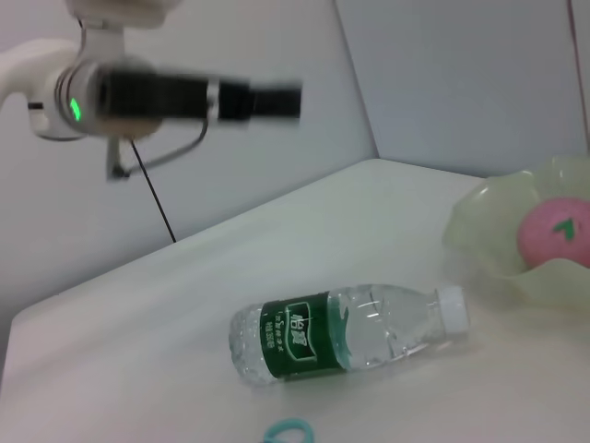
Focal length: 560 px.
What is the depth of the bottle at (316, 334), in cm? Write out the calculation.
True span ≈ 17.7 cm
Opposite edges: (231, 349), (465, 310)
Apparent span = √((465 - 231)² + (349 - 310)²) = 237 px
Depth = focal length · true span / apparent span = 560 · 17.7 / 237 = 41.8 cm
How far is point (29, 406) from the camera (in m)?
0.53
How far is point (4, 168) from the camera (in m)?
0.75
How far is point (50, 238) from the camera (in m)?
0.79
